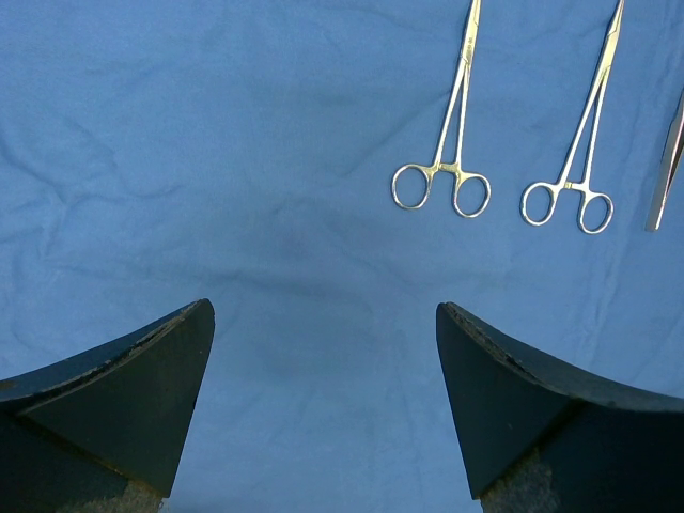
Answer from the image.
Prompt: Does the spot at <515, 282> lie beyond 0.5 metres of the camera?
[A] No
[B] Yes
Response: A

Prompt: Along the viewing direction, how far away is the spot at <114, 366>?
[A] 0.124 metres
[B] 0.061 metres
[C] 0.087 metres
[D] 0.178 metres
Response: C

Prompt: Any idea how far the spot at <595, 183> is from the spot at <114, 366>?
[A] 0.576 metres
[B] 0.333 metres
[C] 0.192 metres
[D] 0.111 metres
Response: B

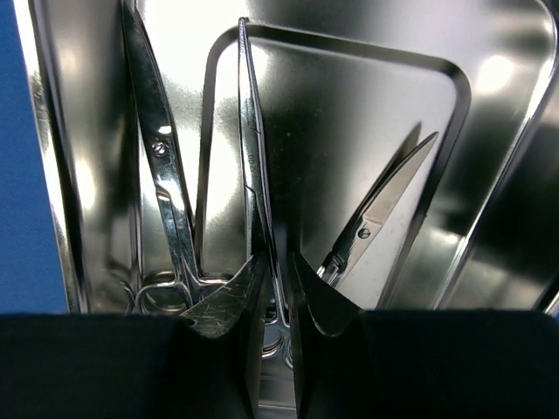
Prompt: Does the spot at <411, 31> lie beyond 0.2 metres of the camera?
[A] No
[B] Yes
Response: A

Prompt: Along the viewing direction, how far away is the spot at <38, 201>?
[A] 0.513 metres
[B] 0.264 metres
[C] 0.136 metres
[D] 0.995 metres
Response: C

Prompt: Any idea how far the spot at <504, 179> is from the spot at <522, 51>?
[A] 0.080 metres
[B] 0.136 metres
[C] 0.232 metres
[D] 0.047 metres
Response: D

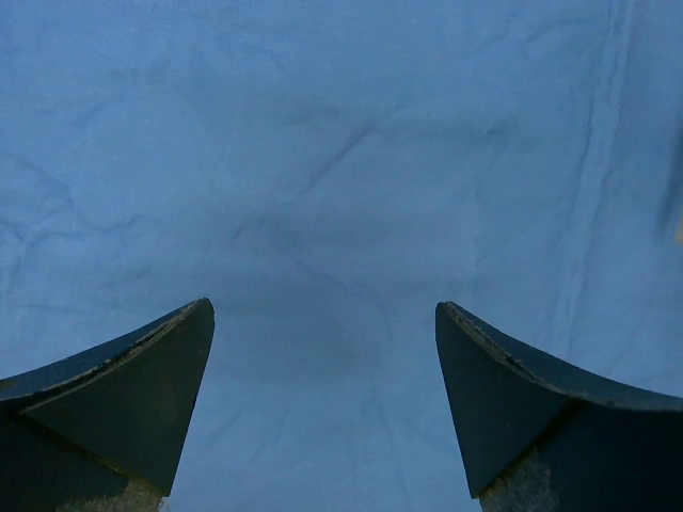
Prompt: Does the spot at <44, 467> lie beyond 0.1 metres of the camera?
[A] No
[B] Yes
Response: A

Prompt: Along the viewing direction, how far away is the spot at <531, 156>?
[A] 0.595 metres
[B] 0.304 metres
Response: B

Prompt: Any idea how far the spot at <531, 156> is from the spot at <506, 426>?
[A] 1.107 metres
[B] 0.130 metres
[C] 0.542 metres
[D] 0.265 metres
Response: D

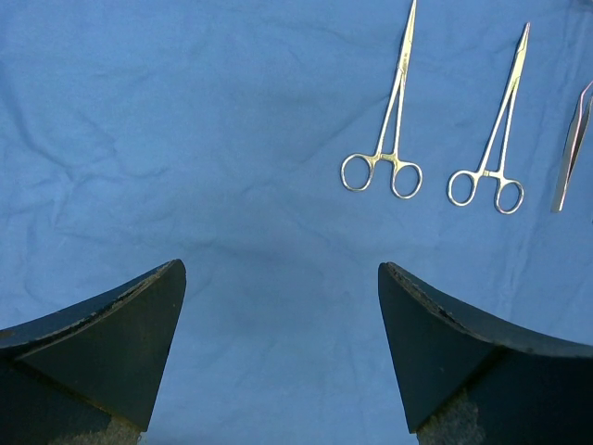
Prompt: Does the spot at <562, 344> lie beyond 0.03 metres of the camera?
[A] Yes
[B] No
Response: A

Prompt: Along the viewing direction, how far away is the spot at <368, 26>?
[A] 0.282 metres
[B] 1.204 metres
[C] 2.487 metres
[D] 0.583 metres
Response: A

Prompt: Any idea how far the spot at <271, 157> is from the spot at <209, 381>?
[A] 0.092 metres
[B] 0.193 metres
Response: B

